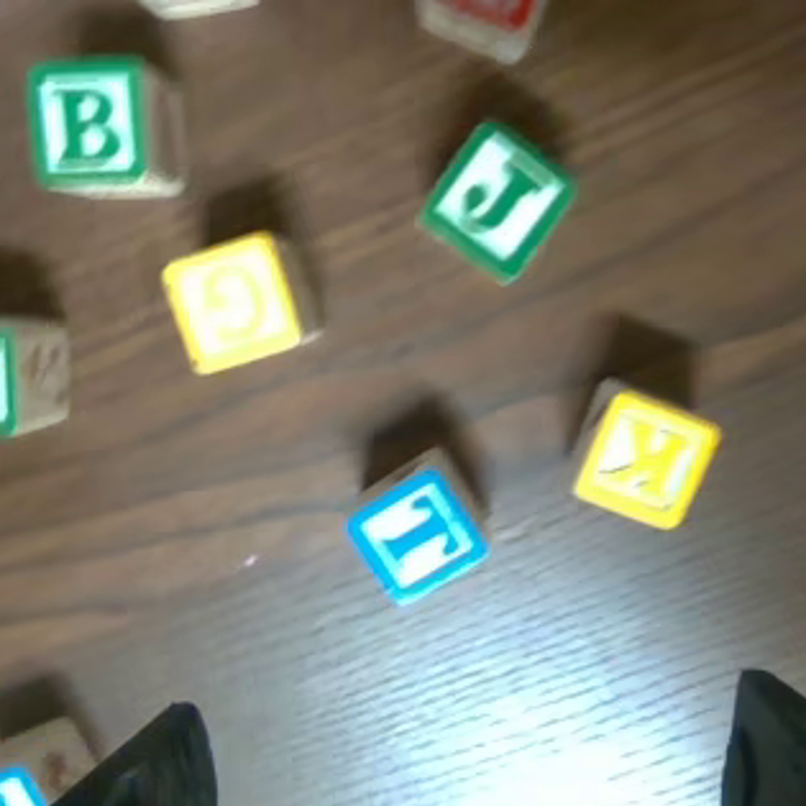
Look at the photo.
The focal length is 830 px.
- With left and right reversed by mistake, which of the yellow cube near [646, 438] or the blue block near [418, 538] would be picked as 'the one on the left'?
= the yellow cube
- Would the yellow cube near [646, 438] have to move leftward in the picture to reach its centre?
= yes
